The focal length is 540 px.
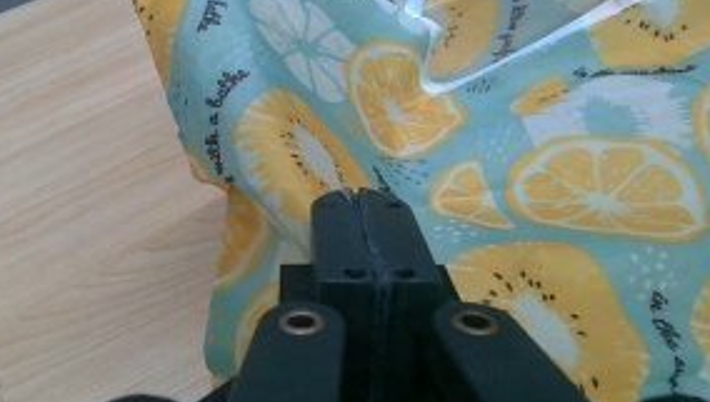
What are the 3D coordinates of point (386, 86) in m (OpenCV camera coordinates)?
(0.011, -0.041, 0.198)

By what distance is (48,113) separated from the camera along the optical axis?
309 mm

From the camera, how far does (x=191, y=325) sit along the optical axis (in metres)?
0.240

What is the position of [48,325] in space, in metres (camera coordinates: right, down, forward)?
(-0.141, 0.058, 0.236)

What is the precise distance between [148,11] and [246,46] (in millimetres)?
36

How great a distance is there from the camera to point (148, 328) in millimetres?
238

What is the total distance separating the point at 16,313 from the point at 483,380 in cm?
24.8

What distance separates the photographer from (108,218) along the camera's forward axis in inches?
10.62

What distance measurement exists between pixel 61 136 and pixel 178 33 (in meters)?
0.201

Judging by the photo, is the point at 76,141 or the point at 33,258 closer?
the point at 33,258

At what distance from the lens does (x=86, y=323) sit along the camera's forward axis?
0.237m

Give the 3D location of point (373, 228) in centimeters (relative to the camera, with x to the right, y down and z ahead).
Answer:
(0.3, 0.5, 9.4)

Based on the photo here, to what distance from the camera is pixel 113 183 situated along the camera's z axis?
0.282 metres

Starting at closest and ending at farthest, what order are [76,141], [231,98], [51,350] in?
[231,98] < [51,350] < [76,141]

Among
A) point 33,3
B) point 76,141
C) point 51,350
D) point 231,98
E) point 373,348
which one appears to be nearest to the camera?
point 373,348

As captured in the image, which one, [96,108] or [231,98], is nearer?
[231,98]

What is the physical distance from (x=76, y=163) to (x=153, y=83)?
0.071m

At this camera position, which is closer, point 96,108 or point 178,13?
point 178,13

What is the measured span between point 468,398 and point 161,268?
0.724ft

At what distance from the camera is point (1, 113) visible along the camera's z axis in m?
0.307

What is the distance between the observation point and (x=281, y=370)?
0.200ft

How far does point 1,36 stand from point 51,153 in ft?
0.402

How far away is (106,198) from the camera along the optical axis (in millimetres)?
276
